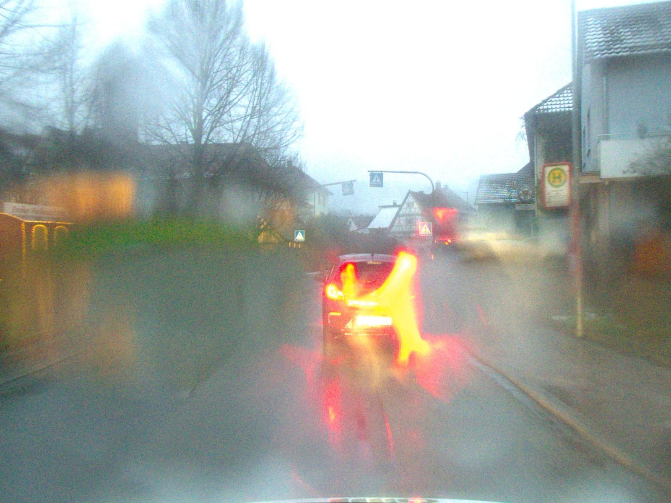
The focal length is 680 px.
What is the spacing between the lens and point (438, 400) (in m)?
7.19

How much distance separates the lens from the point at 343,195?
5041cm

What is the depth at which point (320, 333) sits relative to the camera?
32.7ft

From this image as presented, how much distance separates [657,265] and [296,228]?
34.8 meters

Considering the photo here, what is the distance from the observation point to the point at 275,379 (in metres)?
8.07

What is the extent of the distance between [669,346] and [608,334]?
1884 mm

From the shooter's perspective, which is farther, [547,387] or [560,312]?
[560,312]

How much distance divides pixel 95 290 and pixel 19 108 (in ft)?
12.0

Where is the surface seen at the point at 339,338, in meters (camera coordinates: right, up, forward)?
(0.05, -1.24, 10.09)

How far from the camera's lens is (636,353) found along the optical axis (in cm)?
960

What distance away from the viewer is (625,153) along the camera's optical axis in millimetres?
18502

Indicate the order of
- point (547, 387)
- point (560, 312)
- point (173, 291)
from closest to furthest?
point (547, 387) → point (560, 312) → point (173, 291)

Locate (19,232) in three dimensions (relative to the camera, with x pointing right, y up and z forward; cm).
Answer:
(-870, 51, 1884)

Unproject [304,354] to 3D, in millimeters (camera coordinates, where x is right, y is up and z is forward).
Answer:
(-464, -1460, 10094)

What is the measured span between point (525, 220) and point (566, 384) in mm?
34643

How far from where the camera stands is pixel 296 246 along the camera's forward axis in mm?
50558

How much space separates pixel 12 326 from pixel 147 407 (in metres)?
3.88

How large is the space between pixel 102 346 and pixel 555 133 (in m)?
27.9

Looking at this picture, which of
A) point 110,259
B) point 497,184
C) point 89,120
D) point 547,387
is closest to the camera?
point 547,387

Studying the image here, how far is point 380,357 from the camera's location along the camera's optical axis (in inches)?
392

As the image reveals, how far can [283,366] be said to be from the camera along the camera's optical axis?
9068 millimetres

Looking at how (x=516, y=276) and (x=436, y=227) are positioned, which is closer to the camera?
(x=516, y=276)

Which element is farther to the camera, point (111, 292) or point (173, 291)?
point (173, 291)
